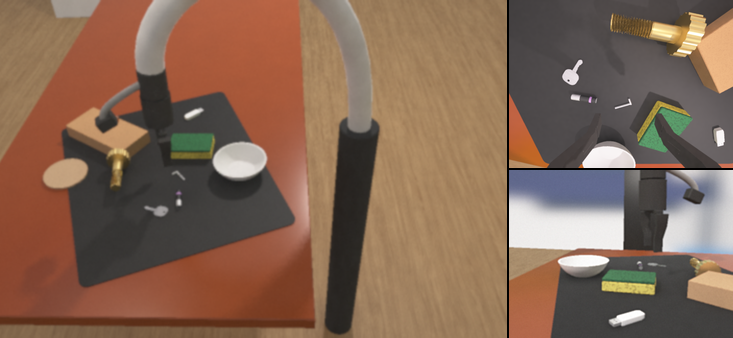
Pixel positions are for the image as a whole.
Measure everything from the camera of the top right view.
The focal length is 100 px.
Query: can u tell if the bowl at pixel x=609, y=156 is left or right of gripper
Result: Hmm, left.
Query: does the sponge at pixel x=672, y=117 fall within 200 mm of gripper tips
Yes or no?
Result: yes
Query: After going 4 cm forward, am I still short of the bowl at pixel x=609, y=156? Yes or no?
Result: yes
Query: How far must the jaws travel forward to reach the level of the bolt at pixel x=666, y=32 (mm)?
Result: 32 mm or so.
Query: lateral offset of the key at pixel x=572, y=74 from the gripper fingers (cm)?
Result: Maybe 9.0 cm left.
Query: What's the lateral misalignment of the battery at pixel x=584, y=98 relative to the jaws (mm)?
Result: 74 mm left, more or less.
